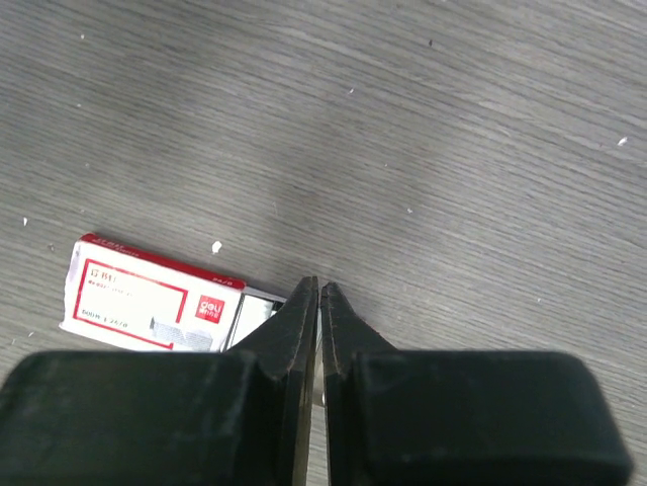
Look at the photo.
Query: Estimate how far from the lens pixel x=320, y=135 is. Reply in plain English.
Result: I'd say 16.0 centimetres.
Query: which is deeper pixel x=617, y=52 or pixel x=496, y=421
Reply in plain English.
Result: Looks like pixel x=617, y=52.
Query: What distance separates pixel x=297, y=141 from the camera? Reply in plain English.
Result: Looks like 16.0 centimetres.
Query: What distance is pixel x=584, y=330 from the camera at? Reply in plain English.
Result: Estimated at 17.4 centimetres.
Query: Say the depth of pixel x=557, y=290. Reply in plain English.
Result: 17.1 centimetres, roughly.
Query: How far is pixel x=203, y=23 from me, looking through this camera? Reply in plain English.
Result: Around 15.2 centimetres.
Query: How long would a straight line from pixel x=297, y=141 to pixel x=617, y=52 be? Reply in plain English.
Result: Around 13.2 centimetres.
